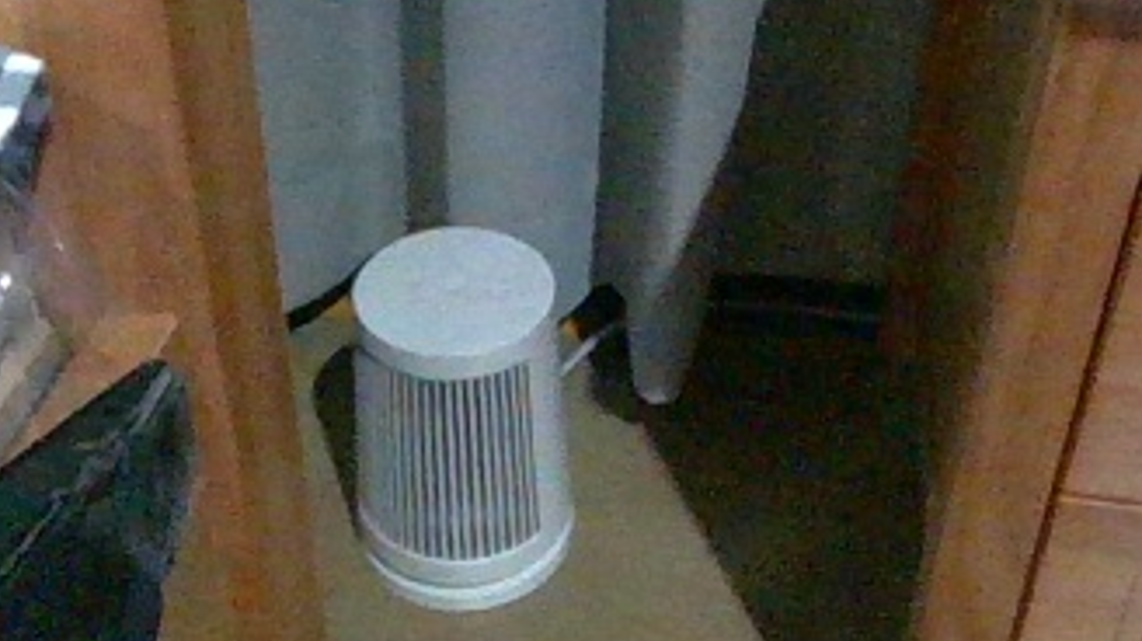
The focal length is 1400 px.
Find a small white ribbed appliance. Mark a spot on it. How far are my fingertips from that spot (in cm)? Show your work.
Where the fingertips would meet: at (735, 426), depth ≈ 10.2 cm
Small white ribbed appliance: at (464, 513), depth ≈ 80.8 cm
Ahead = object depth - fingertip depth = 80.8 - 10.2 = 70.6 cm
Right of the fingertips ≈ -9.5 cm
Down from the fingertips ≈ 20.0 cm
Distance = √(ahead² + right² + down²) = √(70.6² + (-9.5)² + 20.0²) = 74.0 cm
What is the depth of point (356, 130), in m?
0.882
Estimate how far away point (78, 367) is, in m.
0.362
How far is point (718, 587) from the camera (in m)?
0.840
